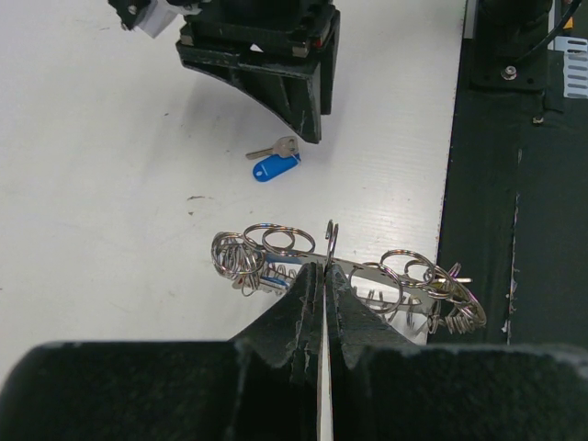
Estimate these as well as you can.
viewer distance to the spot at x=333, y=28 (m) = 0.303
the spot at x=507, y=104 distance from viewpoint (m) = 0.363
the spot at x=75, y=123 camera distance (m) = 0.460
distant one of the spot at x=113, y=264, the spot at x=301, y=94 = spot at x=113, y=264
depth at the spot at x=515, y=412 (m) = 0.029
range the spot at x=272, y=412 to the spot at x=301, y=94 (m) = 0.273
distance camera to the spot at x=272, y=412 (m) = 0.050
